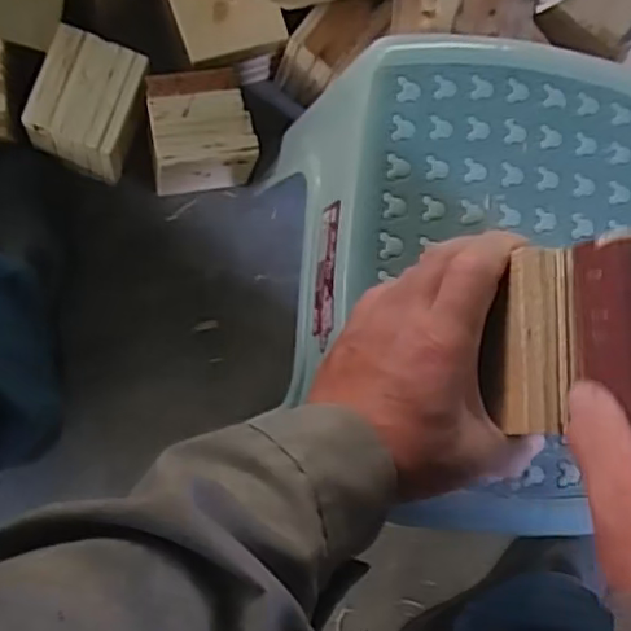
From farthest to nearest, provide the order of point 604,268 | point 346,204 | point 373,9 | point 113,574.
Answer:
point 373,9 > point 346,204 > point 604,268 > point 113,574

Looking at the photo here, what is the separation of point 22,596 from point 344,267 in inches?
11.05

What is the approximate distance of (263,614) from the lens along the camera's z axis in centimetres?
26.1

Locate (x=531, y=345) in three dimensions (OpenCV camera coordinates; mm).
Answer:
(105, 15, 367)

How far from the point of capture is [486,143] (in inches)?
18.61

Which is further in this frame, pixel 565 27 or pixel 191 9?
pixel 565 27

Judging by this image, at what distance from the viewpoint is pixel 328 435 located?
1.126ft

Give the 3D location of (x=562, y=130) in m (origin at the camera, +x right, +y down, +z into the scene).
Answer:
(0.155, -0.115, 0.484)

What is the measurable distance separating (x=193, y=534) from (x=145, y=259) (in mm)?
489

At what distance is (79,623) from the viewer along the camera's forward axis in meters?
0.229

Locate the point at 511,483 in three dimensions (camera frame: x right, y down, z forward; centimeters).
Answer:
(11.8, 10.2, 44.8)

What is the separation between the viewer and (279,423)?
35.8 centimetres

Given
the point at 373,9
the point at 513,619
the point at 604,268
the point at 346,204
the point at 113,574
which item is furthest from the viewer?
the point at 373,9

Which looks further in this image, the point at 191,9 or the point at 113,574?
the point at 191,9

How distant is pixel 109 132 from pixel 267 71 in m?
0.196

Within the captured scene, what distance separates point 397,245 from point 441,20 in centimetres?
27.3

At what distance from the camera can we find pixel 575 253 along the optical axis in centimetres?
36.9

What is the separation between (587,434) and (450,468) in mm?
70

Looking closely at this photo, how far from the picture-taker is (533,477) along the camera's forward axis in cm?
45.2

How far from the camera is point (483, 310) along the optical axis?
37.1cm

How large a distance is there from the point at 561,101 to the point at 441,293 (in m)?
0.188

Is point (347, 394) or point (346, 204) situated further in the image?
point (346, 204)

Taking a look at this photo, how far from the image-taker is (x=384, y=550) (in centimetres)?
71.4
